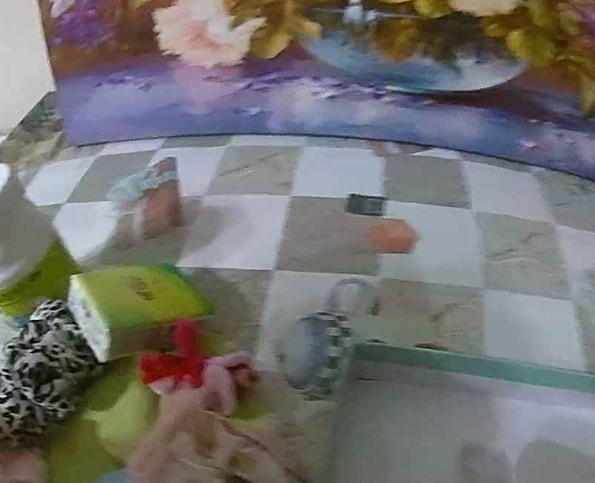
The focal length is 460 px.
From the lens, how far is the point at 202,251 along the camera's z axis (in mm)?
288

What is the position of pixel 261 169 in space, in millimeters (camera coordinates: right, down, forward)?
(-27, -56, 345)

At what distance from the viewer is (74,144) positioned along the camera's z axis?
0.41 metres

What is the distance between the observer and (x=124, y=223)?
12.46 inches

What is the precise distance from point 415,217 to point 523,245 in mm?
74

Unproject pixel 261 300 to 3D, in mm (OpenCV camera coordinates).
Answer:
(-21, 33, 258)

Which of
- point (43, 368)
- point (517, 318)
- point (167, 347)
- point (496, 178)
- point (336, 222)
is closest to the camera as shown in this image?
point (43, 368)

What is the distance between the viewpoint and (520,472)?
175 millimetres

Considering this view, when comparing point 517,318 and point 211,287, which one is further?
point 211,287

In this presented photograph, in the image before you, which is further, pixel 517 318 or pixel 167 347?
pixel 517 318

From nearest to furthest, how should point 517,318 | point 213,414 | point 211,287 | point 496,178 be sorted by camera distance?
point 213,414
point 517,318
point 211,287
point 496,178

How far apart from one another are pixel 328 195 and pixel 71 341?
0.625 feet

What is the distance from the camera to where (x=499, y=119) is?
335 millimetres

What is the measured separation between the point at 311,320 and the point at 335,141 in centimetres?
17.7

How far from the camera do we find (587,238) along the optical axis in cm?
28.3

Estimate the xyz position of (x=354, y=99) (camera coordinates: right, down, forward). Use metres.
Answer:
(0.045, -0.115, 0.352)

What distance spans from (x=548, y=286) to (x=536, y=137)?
0.476ft

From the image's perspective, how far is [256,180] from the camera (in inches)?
13.19

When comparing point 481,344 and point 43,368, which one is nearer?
point 43,368

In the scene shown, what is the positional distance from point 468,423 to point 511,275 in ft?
0.35

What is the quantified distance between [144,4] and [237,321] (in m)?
0.28

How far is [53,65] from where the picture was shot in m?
0.36

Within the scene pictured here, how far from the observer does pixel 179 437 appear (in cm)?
15.3
